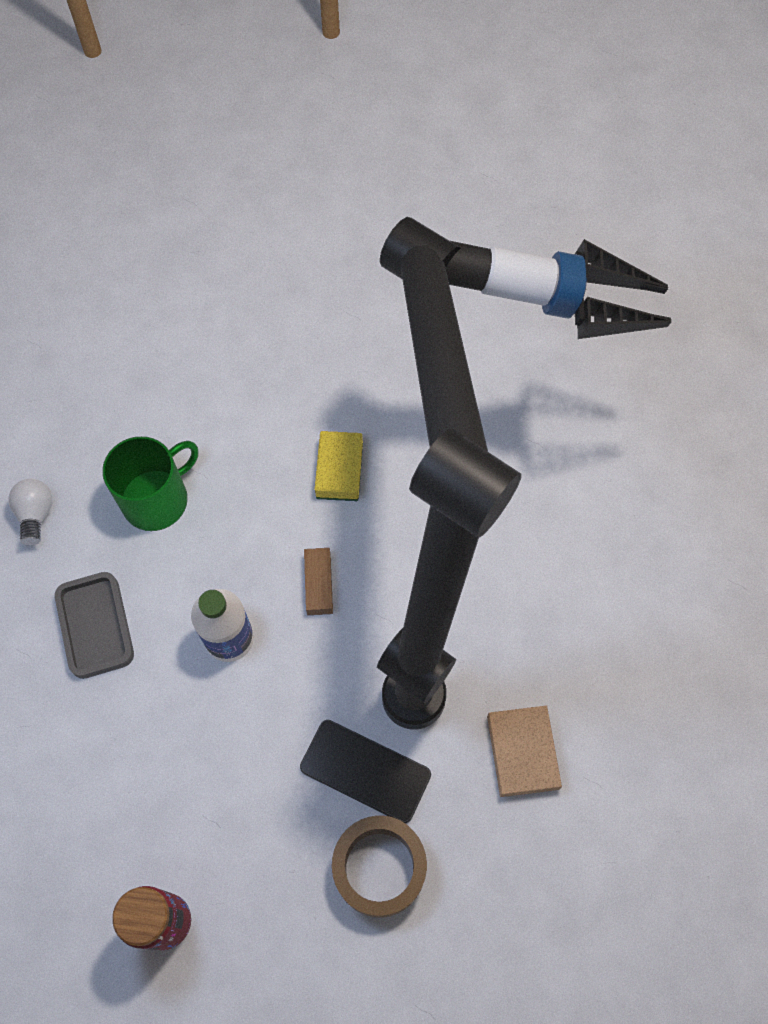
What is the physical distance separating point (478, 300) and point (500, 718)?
0.60 metres

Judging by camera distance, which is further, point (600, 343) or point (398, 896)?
point (600, 343)

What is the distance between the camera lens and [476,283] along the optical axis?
111.3 centimetres

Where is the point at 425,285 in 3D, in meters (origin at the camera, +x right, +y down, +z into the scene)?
(0.039, -0.214, 1.018)

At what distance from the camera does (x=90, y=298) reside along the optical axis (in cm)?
152.7

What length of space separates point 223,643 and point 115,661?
6.04 inches

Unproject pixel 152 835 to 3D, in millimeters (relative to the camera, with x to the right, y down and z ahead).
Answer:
(-267, 372, 1238)

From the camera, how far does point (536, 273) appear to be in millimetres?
1112

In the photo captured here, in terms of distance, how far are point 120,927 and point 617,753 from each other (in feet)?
1.93

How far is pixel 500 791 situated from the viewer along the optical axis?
1240 millimetres

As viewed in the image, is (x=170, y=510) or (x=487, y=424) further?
(x=487, y=424)

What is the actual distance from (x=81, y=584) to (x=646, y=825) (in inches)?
29.13

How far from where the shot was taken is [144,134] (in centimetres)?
164.2

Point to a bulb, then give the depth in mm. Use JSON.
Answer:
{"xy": [30, 508], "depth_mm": 1351}

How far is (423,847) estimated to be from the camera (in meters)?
1.19

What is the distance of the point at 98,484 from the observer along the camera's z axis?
141.3 cm

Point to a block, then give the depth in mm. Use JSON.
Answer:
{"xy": [318, 581], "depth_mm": 1334}

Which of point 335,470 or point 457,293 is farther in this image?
point 457,293

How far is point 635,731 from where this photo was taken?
4.203 ft
